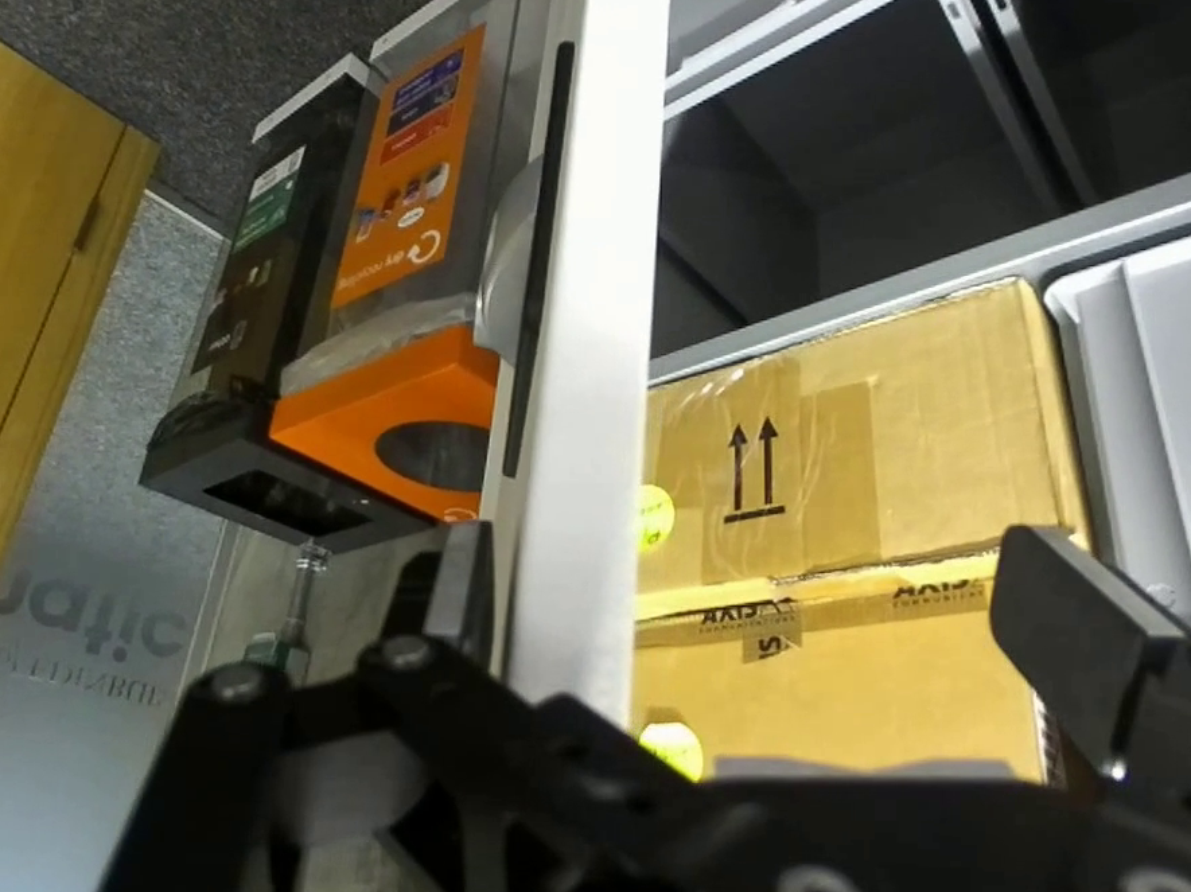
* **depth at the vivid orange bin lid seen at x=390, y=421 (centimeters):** 103.4
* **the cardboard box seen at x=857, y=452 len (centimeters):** 30.0
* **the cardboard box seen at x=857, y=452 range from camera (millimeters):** 664
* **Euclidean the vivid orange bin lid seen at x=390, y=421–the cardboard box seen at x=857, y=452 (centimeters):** 54.9
